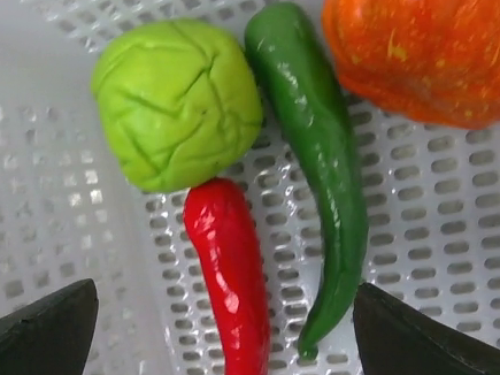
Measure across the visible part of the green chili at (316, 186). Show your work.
True size ≈ 13.7 cm
Edges: (285, 3), (340, 320)
Size in the image = √((340 − 285)² + (320 − 3)²) = 322 px
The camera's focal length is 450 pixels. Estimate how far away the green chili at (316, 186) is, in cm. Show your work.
Distance = focal length × true size / size in the image = 450 × 13.7 / 322 = 19.1 cm
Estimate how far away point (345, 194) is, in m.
0.187
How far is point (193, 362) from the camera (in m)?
0.251
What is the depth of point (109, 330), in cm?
22.4
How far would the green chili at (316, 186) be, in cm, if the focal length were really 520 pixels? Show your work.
Distance = focal length × true size / size in the image = 520 × 13.7 / 322 = 22.1 cm
